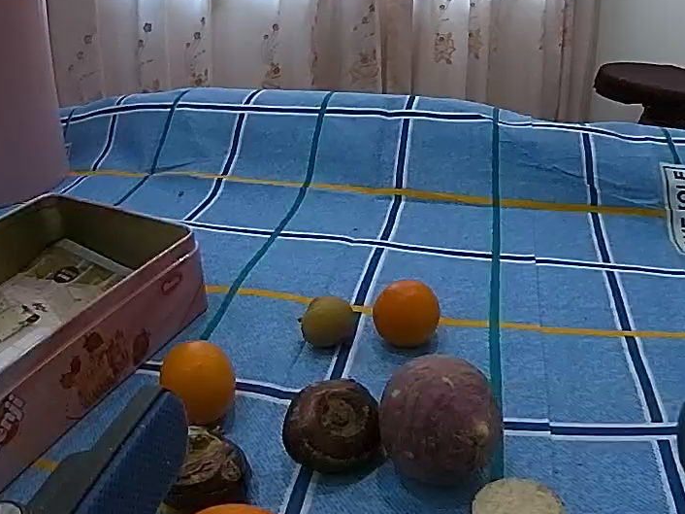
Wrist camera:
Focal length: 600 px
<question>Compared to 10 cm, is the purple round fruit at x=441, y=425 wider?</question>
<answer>No.</answer>
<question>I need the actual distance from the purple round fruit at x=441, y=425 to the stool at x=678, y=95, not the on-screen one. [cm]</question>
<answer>Around 196.2 cm.</answer>
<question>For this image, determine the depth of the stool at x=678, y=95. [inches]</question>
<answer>Around 74.7 in.</answer>
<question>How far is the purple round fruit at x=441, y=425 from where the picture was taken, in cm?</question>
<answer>Around 20.3 cm.</answer>
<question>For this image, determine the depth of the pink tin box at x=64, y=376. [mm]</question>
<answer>Around 226 mm.</answer>
